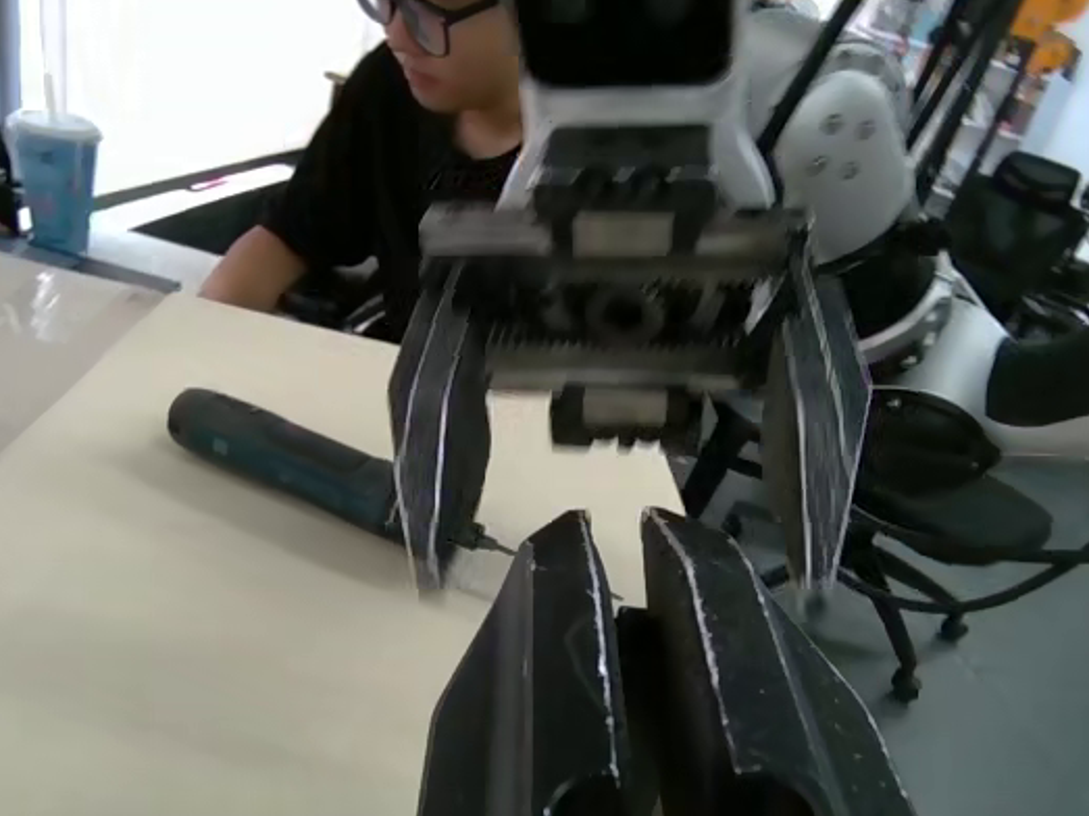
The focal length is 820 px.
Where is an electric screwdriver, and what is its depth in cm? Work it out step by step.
Pixel: (221, 427)
Endpoints: (280, 489), (306, 430)
Size in the image = sqrt((306 - 280)^2 + (489 - 430)^2) = 64 px
Actual size ≈ 3.4 cm
Depth = focal length * actual size / size in the image = 820 * 3.4 / 64 = 43.6 cm
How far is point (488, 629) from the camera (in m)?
0.07
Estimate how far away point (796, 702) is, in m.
0.06
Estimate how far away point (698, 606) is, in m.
0.07
